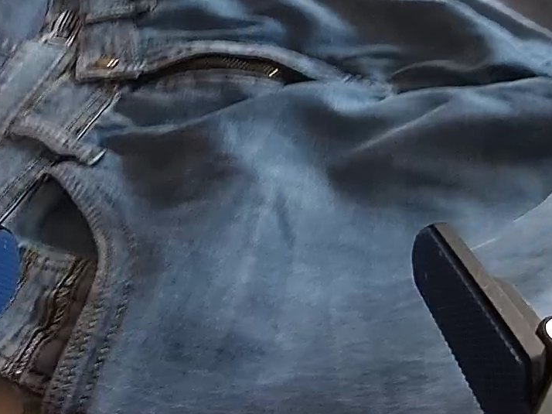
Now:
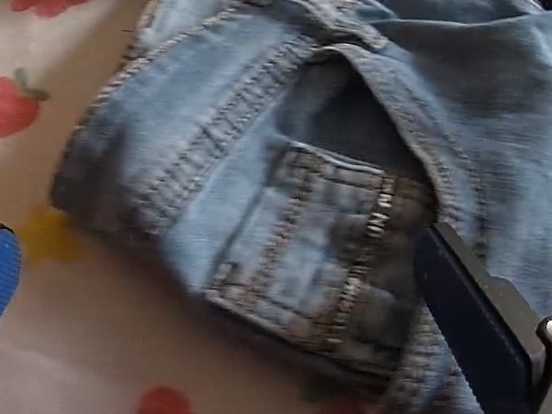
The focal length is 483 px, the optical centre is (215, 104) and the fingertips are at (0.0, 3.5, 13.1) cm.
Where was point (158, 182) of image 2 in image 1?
out of view
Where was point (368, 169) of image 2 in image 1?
[66, 257]
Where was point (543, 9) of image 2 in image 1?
[275, 88]
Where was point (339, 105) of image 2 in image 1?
[59, 210]
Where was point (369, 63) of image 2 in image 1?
[76, 177]
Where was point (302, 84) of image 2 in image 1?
[34, 197]
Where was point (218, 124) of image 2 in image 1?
out of view
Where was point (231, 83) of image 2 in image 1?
out of view
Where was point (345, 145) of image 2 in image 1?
[59, 239]
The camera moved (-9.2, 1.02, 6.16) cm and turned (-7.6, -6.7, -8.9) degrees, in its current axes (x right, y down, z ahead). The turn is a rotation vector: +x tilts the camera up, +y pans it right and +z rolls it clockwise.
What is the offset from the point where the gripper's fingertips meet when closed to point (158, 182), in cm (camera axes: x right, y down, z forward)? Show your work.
Match in image 1: out of view, so can't triangulate
Depth ≈ 12.1 cm
Right of the camera = (x - centre x) · depth / focal length = (158 - 215) · 12.1 / 483 = -1.4 cm
Down from the camera = (y - centre y) · depth / focal length = (182 - 104) · 12.1 / 483 = 2.0 cm
Offset = (right, down, depth) - fingertips = (-1.4, 2.0, 12.1) - (0.0, 3.5, 13.1) = (-1.4, -1.5, -1.0) cm
If I closed now, would that point be between the fingertips? maybe
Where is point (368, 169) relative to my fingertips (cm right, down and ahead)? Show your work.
Match in image 1: (66, 257)
Lens distortion: too large to triangulate
Depth ≈ 13.8 cm
Right of the camera ≈ 4.6 cm
Down from the camera ≈ 1.9 cm
Offset = (right, down, depth) - fingertips = (4.6, 1.9, 13.8) - (0.0, 3.5, 13.1) = (4.6, -1.6, 0.7) cm
If I closed now, would that point be between the fingertips? maybe
